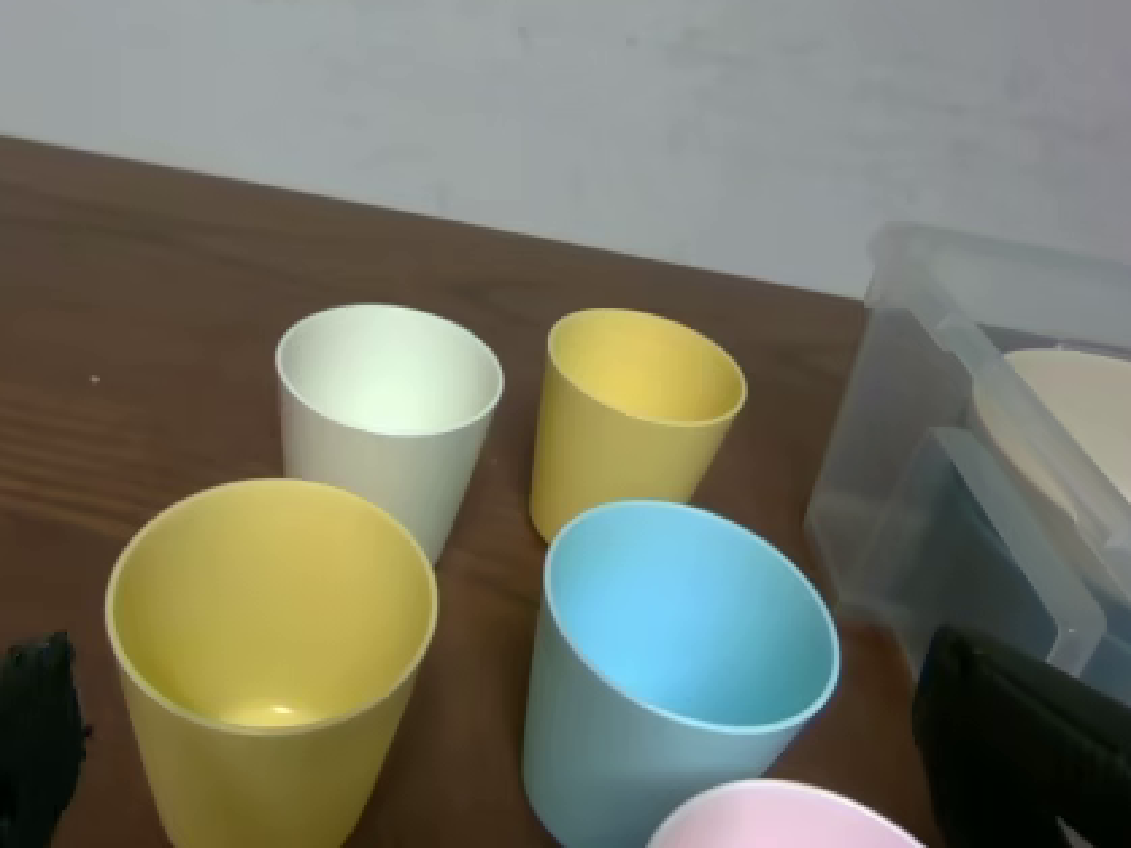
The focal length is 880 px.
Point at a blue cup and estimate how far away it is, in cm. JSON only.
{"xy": [686, 646], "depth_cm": 27.1}
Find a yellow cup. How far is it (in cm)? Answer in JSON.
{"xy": [646, 384], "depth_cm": 35.8}
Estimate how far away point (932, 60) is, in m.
0.511
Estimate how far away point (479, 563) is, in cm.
34.3
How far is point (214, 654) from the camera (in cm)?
25.1
